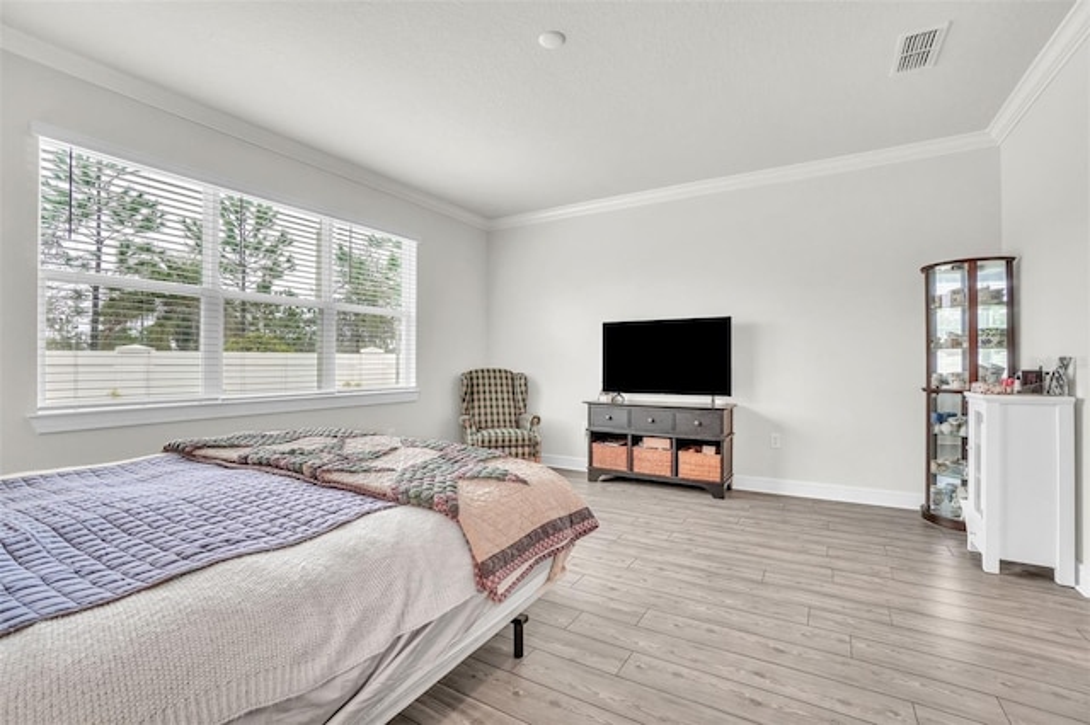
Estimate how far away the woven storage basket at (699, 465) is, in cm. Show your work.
Edge pixels: (677, 463), (722, 469)
Real span: about 37.4 cm
Span in pixels = sqrt((722 - 677)^2 + (469 - 463)^2) = 45 px
Focal length: about 500 px
Distance = focal length * real span / span in pixels = 500 * 37.4 / 45 = 415.6 cm
